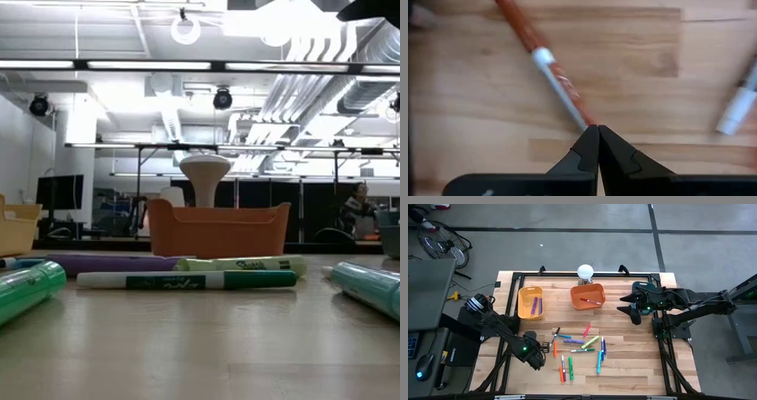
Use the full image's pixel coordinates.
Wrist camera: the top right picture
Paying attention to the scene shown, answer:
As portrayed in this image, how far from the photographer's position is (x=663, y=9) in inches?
4.90

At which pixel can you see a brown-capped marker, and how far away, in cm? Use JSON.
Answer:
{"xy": [546, 64], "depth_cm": 12.5}

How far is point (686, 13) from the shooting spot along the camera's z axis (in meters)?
0.12

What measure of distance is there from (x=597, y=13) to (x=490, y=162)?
134 mm

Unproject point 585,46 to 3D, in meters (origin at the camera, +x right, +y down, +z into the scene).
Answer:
(0.002, -0.035, 0.130)

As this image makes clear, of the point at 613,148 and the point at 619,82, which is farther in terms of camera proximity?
the point at 619,82

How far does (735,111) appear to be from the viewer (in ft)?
0.42

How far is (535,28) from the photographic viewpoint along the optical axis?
130 mm

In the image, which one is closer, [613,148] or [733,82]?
[613,148]

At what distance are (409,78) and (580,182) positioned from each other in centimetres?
16.3

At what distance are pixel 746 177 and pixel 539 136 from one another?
0.403 ft

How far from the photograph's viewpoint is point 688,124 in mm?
134

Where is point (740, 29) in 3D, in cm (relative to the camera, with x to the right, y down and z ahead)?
(10.2, -4.4, 12.4)

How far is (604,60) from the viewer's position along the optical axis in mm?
131

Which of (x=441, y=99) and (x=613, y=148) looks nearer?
(x=613, y=148)

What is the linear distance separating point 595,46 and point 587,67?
15 millimetres

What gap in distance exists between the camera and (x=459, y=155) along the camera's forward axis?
145mm

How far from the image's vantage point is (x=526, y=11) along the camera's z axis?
0.13 meters
